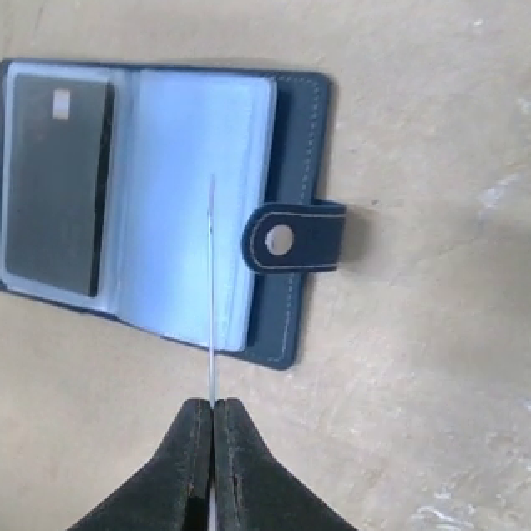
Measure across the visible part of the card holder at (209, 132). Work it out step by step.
Physical span ≈ 9.8 cm
Opposite edges: (163, 334), (175, 67)
Apparent span = √((175 − 163)² + (334 − 67)²) = 267 px
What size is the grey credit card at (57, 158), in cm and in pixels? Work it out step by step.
Physical span ≈ 8.3 cm
Opposite edges: (46, 282), (64, 81)
Apparent span = √((64 − 46)² + (282 − 81)²) = 202 px
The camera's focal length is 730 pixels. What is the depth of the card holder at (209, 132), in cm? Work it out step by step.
Depth = focal length × physical span ÷ apparent span = 730 × 9.8 ÷ 267 = 26.8 cm
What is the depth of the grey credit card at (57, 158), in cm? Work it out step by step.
Depth = focal length × physical span ÷ apparent span = 730 × 8.3 ÷ 202 = 30.0 cm
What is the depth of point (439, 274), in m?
0.231
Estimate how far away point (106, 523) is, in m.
0.083
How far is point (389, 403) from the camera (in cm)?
24.9
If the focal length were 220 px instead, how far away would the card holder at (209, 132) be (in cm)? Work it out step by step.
Depth = focal length × physical span ÷ apparent span = 220 × 9.8 ÷ 267 = 8.1 cm
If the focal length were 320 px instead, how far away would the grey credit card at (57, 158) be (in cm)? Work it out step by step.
Depth = focal length × physical span ÷ apparent span = 320 × 8.3 ÷ 202 = 13.1 cm
